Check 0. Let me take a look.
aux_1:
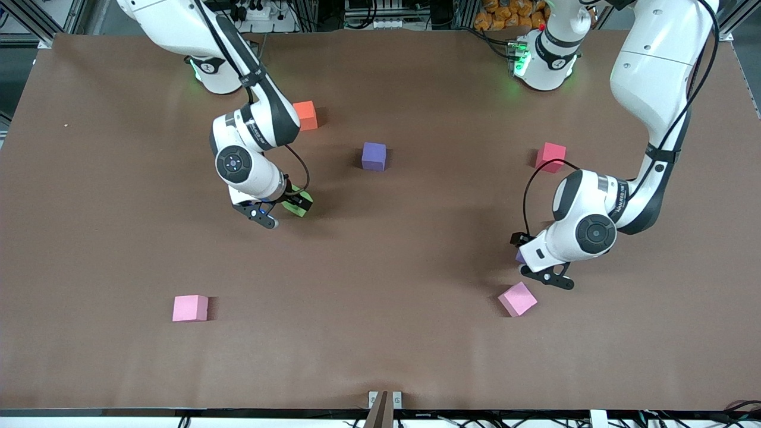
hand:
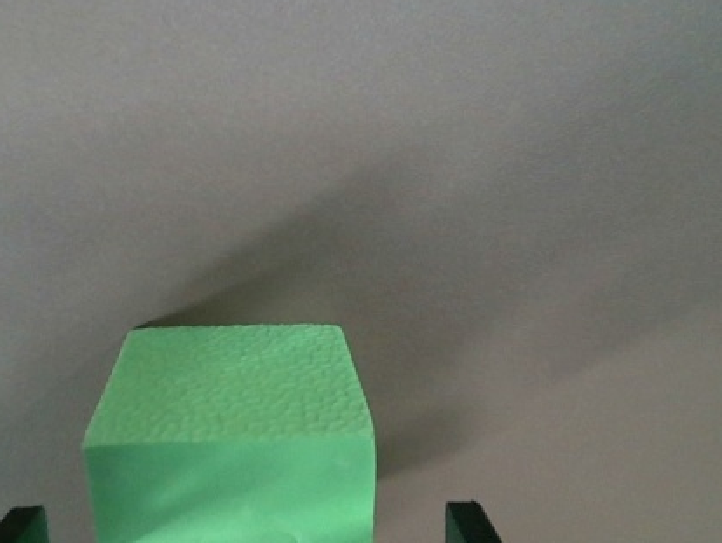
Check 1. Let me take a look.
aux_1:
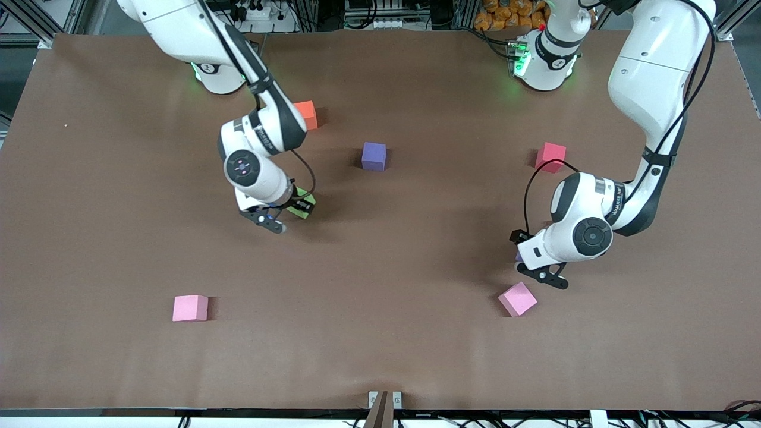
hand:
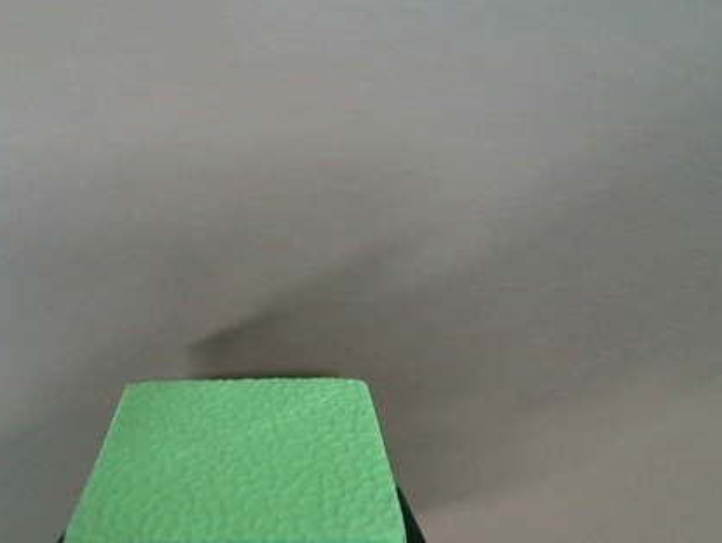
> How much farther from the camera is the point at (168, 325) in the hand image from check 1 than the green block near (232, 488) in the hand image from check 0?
1.9 in
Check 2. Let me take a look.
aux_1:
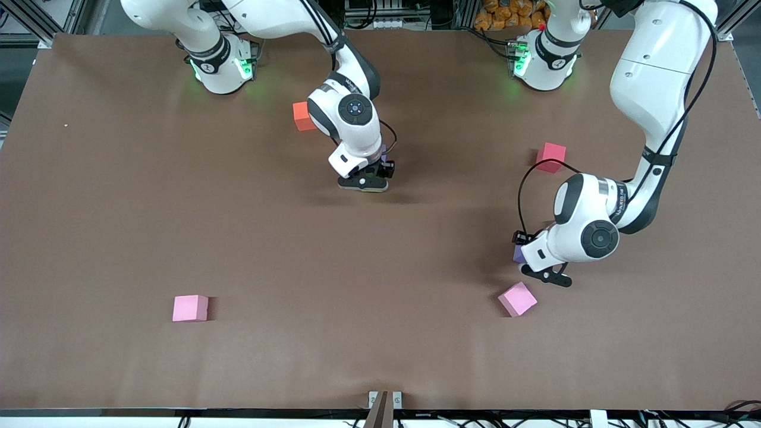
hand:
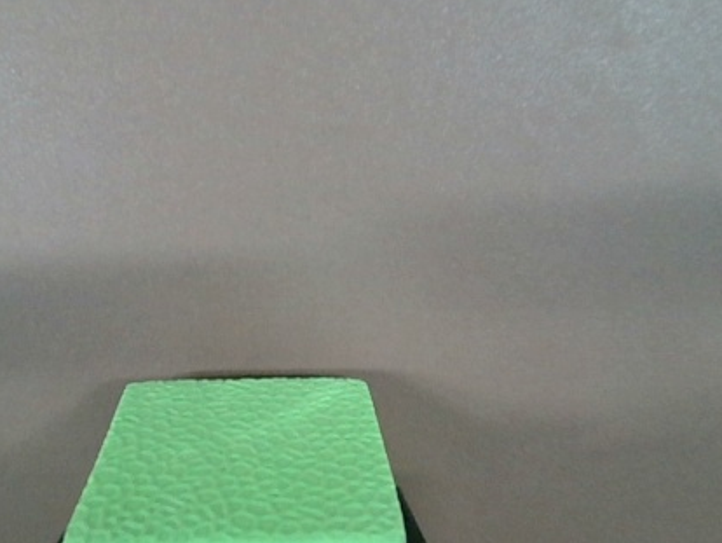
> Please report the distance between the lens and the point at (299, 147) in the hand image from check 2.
6.6 in
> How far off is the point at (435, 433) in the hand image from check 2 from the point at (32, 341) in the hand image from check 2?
4.4 in
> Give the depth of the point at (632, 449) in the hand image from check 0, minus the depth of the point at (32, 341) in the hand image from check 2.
1.8 in
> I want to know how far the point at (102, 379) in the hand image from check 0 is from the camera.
7.4 in
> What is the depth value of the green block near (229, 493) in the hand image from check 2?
4.9 in
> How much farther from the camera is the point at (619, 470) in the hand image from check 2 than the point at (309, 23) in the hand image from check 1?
1.1 in
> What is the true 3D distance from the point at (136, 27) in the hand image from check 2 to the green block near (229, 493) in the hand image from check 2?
4.5 in
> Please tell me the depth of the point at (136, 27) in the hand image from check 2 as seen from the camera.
6.4 in
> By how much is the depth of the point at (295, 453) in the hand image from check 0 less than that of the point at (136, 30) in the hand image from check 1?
1.0 in
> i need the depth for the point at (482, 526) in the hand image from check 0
5.5 in
